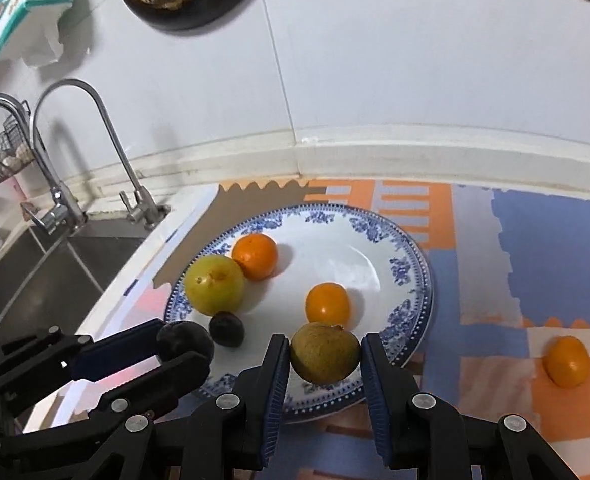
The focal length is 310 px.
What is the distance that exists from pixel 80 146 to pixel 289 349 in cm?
66.3

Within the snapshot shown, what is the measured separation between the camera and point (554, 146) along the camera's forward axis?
25.8 cm

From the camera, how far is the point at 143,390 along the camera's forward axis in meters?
0.103

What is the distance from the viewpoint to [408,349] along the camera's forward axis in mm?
171

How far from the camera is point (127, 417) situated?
87 mm

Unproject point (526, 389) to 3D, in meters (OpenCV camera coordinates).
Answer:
(0.142, 0.091, 0.135)

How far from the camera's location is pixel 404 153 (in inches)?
13.22

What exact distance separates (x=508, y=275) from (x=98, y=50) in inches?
24.69

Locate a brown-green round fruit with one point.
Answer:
(325, 351)

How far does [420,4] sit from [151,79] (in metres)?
0.370

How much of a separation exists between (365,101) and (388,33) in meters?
0.087

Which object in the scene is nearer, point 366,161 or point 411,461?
point 411,461

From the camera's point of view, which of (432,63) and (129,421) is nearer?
(129,421)

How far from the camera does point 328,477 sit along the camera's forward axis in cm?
13.3

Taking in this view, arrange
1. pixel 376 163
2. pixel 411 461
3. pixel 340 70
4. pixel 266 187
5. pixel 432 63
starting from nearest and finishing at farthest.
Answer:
pixel 411 461, pixel 432 63, pixel 340 70, pixel 376 163, pixel 266 187

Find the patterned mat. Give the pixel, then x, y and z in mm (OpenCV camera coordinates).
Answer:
(495,241), at (179, -1, 237)

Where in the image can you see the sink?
[37,276]

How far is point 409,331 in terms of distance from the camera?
0.182m

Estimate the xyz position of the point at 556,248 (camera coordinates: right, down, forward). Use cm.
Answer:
(23.7, 0.4, 21.0)

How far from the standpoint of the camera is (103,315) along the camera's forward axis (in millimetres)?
285
